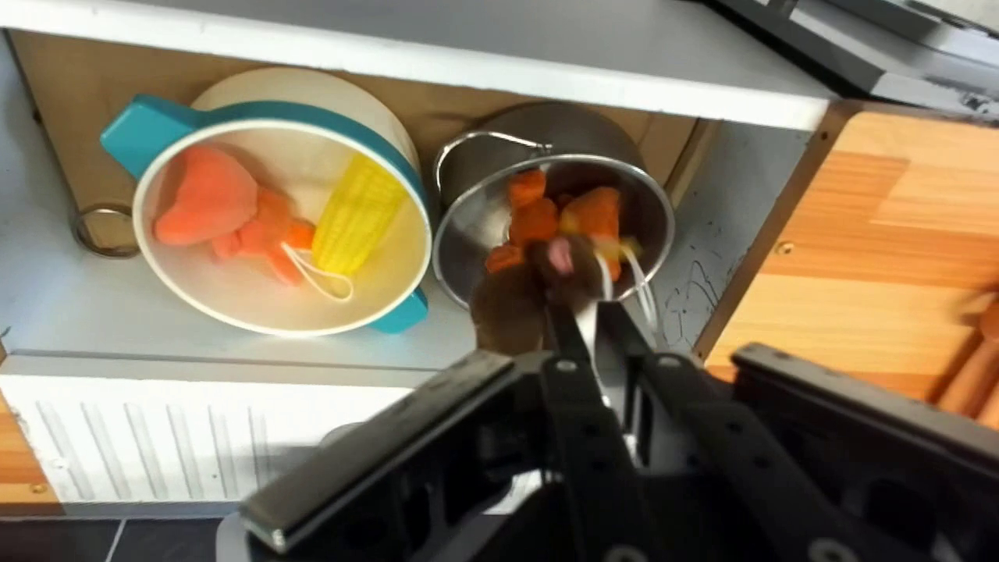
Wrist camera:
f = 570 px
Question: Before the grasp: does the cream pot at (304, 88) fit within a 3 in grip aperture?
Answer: no

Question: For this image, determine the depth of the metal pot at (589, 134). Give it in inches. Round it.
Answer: 11

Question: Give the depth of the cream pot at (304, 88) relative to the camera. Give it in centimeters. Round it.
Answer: 24

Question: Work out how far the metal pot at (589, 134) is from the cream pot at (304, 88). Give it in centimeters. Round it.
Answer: 13

